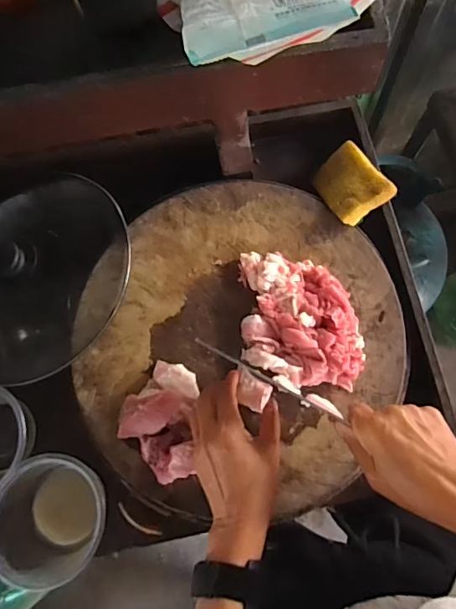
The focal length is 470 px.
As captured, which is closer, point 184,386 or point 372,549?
point 372,549

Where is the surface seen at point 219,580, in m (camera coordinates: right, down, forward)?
(-0.004, 0.201, 0.376)

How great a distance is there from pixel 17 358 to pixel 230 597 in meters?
0.390

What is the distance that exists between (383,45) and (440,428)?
0.992 feet

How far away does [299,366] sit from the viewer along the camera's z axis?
0.506 metres

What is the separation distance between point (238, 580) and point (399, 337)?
0.925 ft

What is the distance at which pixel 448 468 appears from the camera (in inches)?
13.73

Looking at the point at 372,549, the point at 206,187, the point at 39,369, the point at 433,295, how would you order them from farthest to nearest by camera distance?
the point at 433,295 → the point at 39,369 → the point at 206,187 → the point at 372,549

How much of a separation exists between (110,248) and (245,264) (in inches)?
6.36

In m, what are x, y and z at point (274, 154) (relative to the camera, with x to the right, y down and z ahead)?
(0.062, -0.201, 0.600)

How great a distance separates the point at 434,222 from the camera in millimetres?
825

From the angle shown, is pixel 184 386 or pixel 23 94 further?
pixel 184 386

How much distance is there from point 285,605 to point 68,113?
0.444 m

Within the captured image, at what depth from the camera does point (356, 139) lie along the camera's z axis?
56.2cm

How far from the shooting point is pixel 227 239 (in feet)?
1.814

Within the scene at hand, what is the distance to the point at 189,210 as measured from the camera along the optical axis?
561mm

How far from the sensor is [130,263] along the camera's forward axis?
0.552 metres

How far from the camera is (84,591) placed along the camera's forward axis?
1.320 metres

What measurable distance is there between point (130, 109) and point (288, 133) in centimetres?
27.9

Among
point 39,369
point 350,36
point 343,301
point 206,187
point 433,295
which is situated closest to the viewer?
point 350,36

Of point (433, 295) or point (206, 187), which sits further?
point (433, 295)

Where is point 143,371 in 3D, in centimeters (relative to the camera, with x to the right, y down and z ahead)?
(-9.1, 7.0, 53.9)

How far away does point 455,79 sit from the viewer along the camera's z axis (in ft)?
2.727
